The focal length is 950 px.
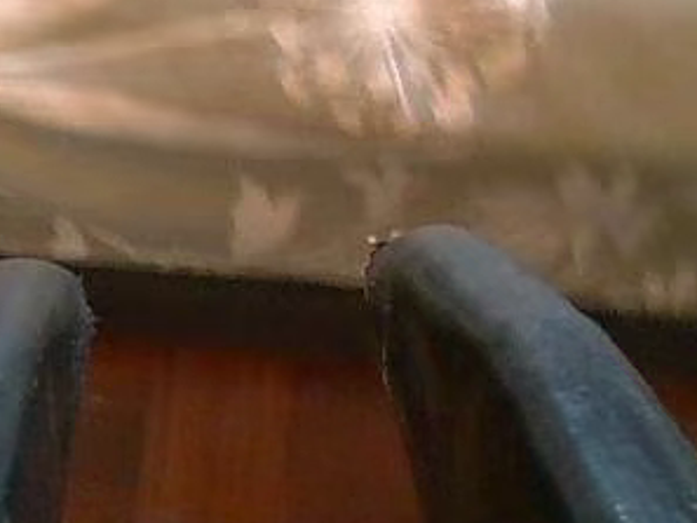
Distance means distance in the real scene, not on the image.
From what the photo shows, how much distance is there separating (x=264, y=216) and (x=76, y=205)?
0.07 meters

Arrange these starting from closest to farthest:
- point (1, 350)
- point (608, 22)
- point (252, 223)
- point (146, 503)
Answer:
point (1, 350) < point (608, 22) < point (252, 223) < point (146, 503)

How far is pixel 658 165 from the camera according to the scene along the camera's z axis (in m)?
0.35

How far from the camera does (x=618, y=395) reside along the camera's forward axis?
0.07 metres

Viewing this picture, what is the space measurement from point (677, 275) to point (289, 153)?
0.578 feet

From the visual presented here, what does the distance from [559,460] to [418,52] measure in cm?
26.6

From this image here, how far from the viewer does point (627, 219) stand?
14.77 inches

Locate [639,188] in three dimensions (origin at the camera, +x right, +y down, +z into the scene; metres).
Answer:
(0.104, -0.026, 0.360)

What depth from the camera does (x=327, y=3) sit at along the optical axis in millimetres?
308

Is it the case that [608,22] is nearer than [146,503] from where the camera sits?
Yes

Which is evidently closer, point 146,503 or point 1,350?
point 1,350

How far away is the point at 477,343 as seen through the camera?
0.245 feet

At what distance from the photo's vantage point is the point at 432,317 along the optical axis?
0.268ft

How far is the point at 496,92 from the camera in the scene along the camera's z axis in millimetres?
326

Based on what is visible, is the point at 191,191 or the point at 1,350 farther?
the point at 191,191

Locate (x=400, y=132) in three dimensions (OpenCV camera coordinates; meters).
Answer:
(0.016, -0.044, 0.331)

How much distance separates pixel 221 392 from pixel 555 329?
24.57 inches

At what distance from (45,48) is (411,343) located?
0.26 metres

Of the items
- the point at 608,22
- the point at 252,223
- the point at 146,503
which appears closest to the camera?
the point at 608,22

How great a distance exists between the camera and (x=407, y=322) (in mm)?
88

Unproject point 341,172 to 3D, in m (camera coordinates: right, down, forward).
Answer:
(-0.004, -0.032, 0.349)

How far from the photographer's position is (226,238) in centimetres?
38.8
